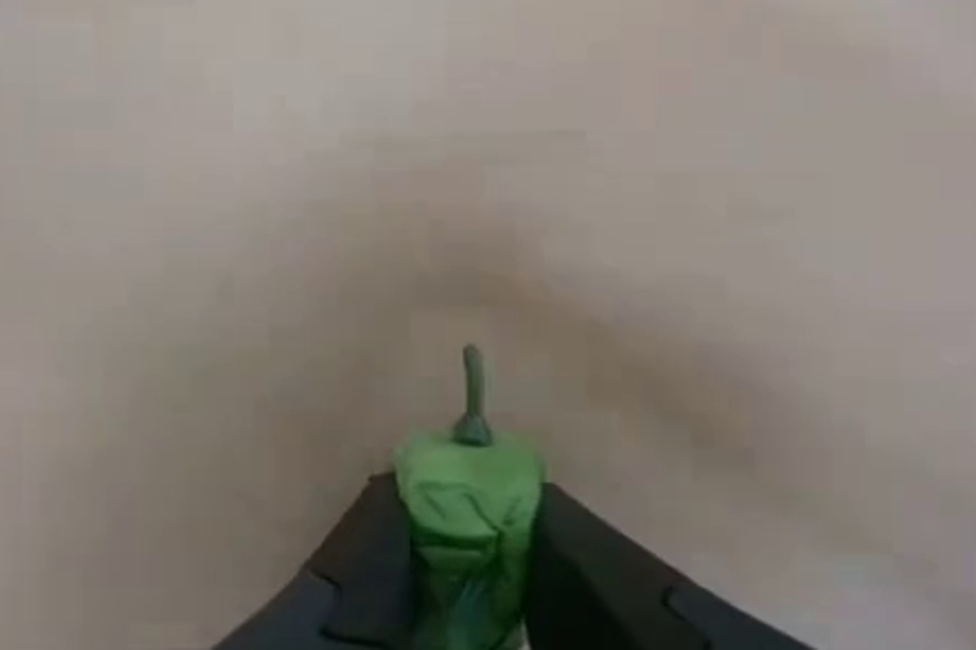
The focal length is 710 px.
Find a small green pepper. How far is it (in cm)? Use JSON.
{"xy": [468, 538], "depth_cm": 9.2}
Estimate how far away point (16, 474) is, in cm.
11.1
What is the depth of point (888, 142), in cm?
10.2
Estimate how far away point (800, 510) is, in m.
0.113
